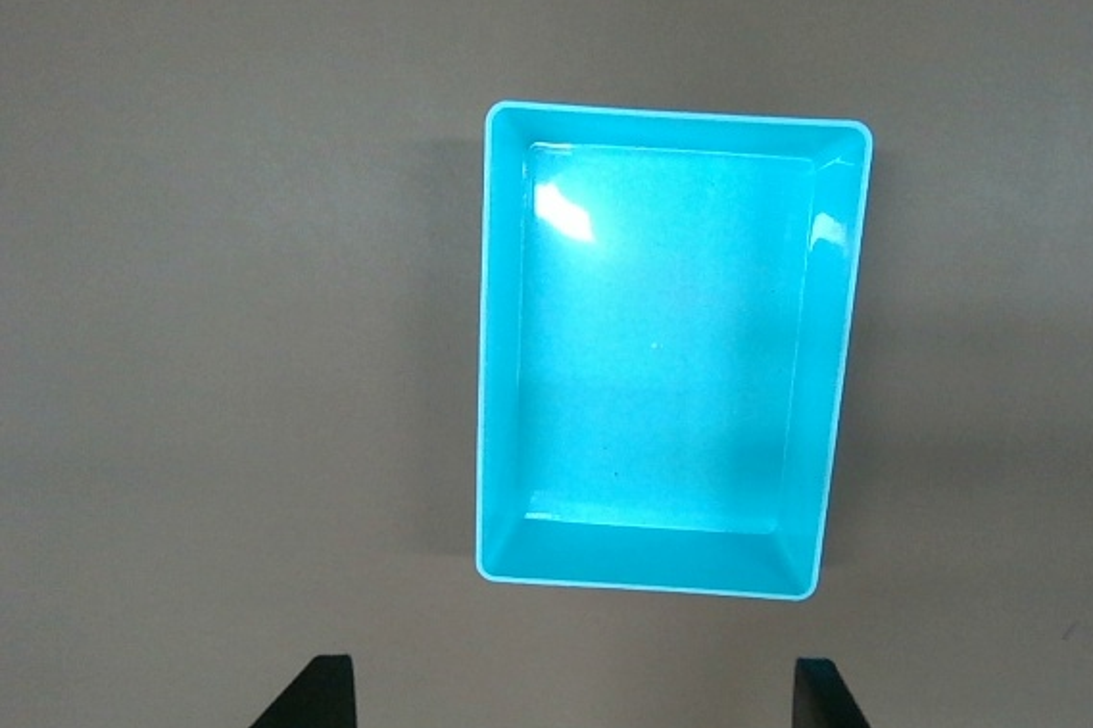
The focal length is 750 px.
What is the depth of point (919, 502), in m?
0.614
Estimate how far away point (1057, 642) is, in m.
0.638
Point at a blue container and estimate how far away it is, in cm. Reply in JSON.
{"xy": [655, 392], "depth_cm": 59.9}
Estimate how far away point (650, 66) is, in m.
0.549
